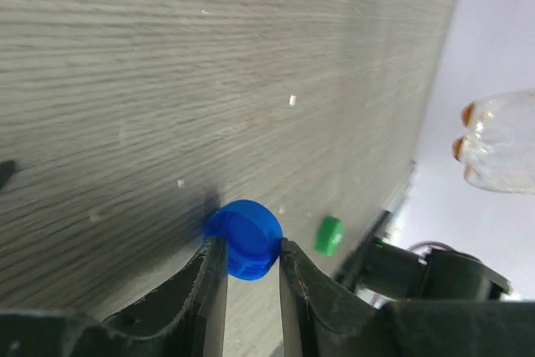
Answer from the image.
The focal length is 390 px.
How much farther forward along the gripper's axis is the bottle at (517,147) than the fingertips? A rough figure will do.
About 9 cm along the axis.
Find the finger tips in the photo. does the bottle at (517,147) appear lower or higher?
The bottle at (517,147) is higher in the photo.
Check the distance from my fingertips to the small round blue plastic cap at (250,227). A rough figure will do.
Around 1 cm to the small round blue plastic cap at (250,227).
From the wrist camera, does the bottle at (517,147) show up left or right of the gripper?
I'd say right.
